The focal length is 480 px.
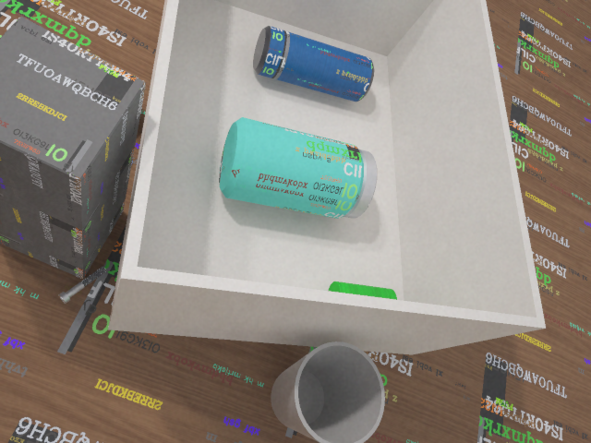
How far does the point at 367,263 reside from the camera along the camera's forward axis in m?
0.515

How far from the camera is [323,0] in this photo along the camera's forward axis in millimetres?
564

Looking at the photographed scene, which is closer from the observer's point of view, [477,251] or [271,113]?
[477,251]

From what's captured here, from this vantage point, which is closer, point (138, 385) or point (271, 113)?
point (138, 385)

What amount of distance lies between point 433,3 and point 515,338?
1.329 feet

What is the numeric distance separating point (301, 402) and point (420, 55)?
0.412 meters

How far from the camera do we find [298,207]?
18.16 inches

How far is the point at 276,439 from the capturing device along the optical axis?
41.7cm

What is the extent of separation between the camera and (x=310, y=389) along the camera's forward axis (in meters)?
0.441

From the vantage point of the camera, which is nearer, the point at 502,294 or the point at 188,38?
the point at 502,294

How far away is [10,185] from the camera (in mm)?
273

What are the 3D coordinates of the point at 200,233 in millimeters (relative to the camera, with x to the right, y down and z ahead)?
(-90, 11, 456)

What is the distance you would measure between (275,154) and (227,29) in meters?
0.219

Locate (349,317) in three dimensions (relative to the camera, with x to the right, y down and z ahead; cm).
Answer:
(3.7, 6.6, 33.1)

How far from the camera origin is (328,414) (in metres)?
0.425

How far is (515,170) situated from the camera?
40.5cm

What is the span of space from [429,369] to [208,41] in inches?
17.13
